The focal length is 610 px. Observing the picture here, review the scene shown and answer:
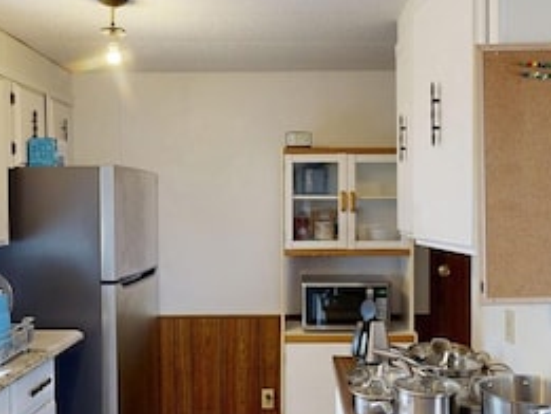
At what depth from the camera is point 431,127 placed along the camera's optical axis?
2.07 metres

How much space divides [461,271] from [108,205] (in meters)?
1.86

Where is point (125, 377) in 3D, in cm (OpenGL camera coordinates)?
(-75, -86, -309)

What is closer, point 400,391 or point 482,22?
point 482,22

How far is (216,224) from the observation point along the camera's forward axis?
3.89 m

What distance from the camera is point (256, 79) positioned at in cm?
389

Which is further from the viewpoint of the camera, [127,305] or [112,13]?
[127,305]

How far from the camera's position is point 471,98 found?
159 cm

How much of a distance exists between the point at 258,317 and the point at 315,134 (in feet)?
4.00

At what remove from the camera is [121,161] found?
3.94 m

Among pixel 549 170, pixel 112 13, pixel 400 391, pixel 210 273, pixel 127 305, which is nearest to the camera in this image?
pixel 549 170

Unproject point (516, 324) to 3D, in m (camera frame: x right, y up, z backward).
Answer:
(0.87, -0.42, -2.17)

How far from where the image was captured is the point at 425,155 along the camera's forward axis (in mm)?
2182

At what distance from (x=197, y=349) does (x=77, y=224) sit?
4.16ft

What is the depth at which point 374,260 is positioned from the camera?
3715 mm

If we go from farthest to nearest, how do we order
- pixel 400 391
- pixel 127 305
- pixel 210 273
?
pixel 210 273, pixel 127 305, pixel 400 391

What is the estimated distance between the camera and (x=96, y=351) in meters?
2.96

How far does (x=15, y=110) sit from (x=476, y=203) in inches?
96.7

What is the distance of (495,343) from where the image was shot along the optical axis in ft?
7.95

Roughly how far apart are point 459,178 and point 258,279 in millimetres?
2230

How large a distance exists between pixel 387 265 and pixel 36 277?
6.46ft

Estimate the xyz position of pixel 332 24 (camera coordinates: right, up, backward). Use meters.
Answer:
(0.27, 0.86, -2.86)

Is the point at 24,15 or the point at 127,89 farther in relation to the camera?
the point at 127,89
